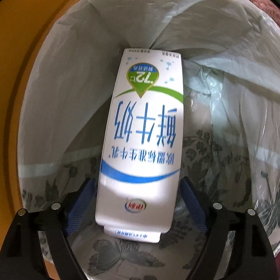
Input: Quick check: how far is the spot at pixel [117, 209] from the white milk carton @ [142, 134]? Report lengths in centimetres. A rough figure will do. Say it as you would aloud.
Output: six centimetres
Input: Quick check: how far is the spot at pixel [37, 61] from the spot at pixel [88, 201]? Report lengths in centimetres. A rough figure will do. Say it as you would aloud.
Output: twelve centimetres
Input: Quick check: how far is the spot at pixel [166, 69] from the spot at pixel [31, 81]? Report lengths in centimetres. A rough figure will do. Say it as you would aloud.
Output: eleven centimetres
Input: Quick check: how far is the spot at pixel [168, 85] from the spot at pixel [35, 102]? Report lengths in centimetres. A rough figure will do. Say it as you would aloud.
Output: eleven centimetres
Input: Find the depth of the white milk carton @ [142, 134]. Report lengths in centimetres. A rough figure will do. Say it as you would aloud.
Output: ten centimetres
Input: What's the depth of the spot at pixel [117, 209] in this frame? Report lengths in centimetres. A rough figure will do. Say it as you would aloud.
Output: nine centimetres
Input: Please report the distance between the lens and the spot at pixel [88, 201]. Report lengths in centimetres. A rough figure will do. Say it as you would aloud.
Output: nine centimetres
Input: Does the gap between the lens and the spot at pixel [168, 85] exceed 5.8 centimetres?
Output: yes
